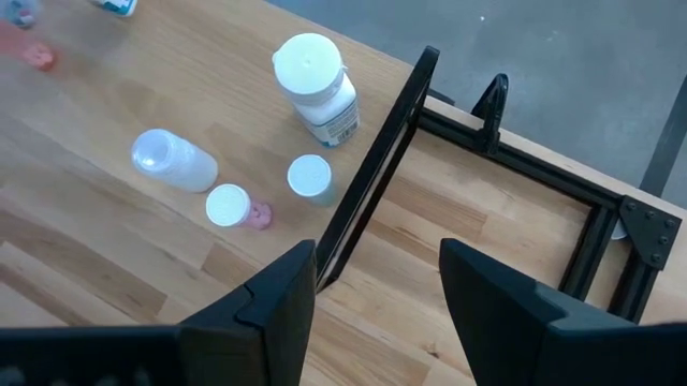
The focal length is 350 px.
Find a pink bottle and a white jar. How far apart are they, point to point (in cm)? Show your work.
Pink bottle: at (234, 210), depth ≈ 21.1 cm
White jar: at (313, 79), depth ≈ 19.8 cm
Offset across the image ≈ 9.0 cm
Depth offset = 21.1 - 19.8 = 1.3 cm
Total distance = sqrt(offset across the image^2 + depth offset^2) = sqrt(9.0^2 + 1.3^2) = 9.1 cm
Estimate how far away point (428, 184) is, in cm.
41.8
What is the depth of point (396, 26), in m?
1.40
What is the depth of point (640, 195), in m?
0.38
